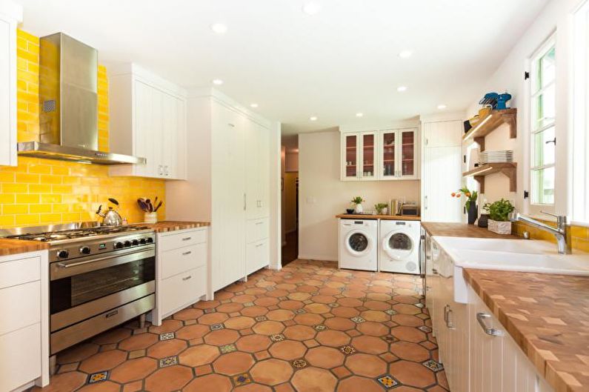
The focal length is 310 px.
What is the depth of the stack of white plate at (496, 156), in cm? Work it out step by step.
Opposite edges: (478, 157), (513, 155)
Actual size ~ 28.1 cm
Apparent size = sqrt((513 - 478)**2 + (157 - 155)**2) = 35 px
Depth = focal length * actual size / apparent size = 310 * 28.1 / 35 = 248.9 cm
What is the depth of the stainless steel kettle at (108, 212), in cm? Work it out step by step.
Opposite edges: (95, 213), (120, 213)
Actual size ~ 22.5 cm
Apparent size = 120 - 95 = 25 px
Depth = focal length * actual size / apparent size = 310 * 22.5 / 25 = 279.0 cm
